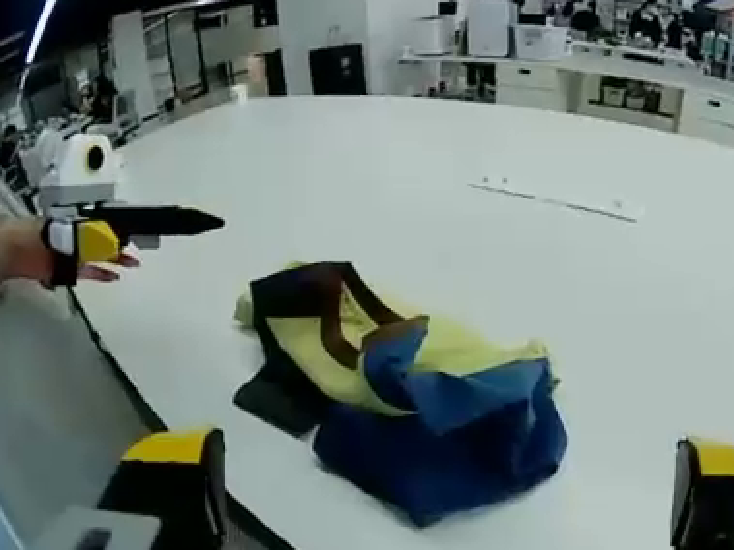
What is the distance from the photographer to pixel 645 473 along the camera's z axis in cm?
22.1

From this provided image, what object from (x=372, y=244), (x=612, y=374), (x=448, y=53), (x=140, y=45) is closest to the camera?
(x=612, y=374)

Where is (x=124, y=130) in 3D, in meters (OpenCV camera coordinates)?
(-3.070, -1.661, 4.175)

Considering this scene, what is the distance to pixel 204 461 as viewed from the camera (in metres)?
0.09

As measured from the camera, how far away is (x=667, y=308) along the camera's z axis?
1.142ft

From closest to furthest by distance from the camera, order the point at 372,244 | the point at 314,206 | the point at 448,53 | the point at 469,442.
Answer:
1. the point at 469,442
2. the point at 372,244
3. the point at 314,206
4. the point at 448,53

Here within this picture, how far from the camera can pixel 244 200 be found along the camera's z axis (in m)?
0.72

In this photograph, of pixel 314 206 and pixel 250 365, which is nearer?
pixel 250 365

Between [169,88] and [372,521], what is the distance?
6.78 metres

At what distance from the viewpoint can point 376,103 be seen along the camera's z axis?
4.228 feet

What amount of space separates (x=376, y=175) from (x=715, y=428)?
65.7 centimetres

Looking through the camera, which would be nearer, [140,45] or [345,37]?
[345,37]

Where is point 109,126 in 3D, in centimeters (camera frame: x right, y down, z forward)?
(-308.9, -160.3, 384.7)

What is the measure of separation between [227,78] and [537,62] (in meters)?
5.46

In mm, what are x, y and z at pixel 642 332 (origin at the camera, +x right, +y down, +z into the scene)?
(266, 62, 333)

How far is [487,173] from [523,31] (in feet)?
6.26

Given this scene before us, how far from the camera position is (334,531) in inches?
9.48

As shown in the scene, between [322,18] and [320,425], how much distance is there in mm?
3052

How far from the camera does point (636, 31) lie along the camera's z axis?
12.266 feet

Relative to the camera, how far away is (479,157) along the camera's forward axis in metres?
0.76

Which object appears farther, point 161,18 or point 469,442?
point 161,18

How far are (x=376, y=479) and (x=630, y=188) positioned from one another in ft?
2.02

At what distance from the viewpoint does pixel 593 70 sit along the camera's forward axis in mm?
1850
